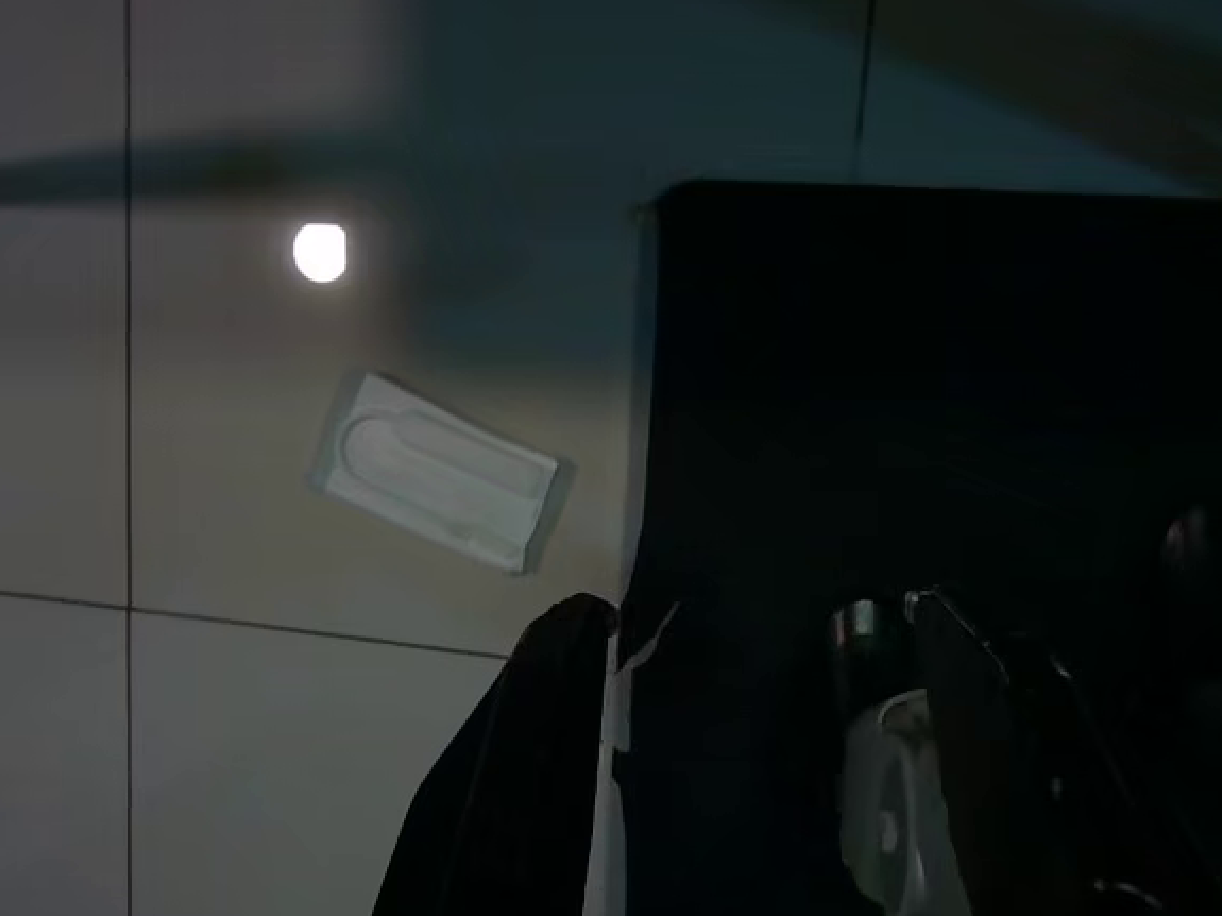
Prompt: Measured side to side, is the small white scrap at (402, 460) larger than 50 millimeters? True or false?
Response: true

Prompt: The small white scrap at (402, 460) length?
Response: Probably 188 millimeters.

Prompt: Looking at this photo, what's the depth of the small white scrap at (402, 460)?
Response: 692 millimeters from the camera.

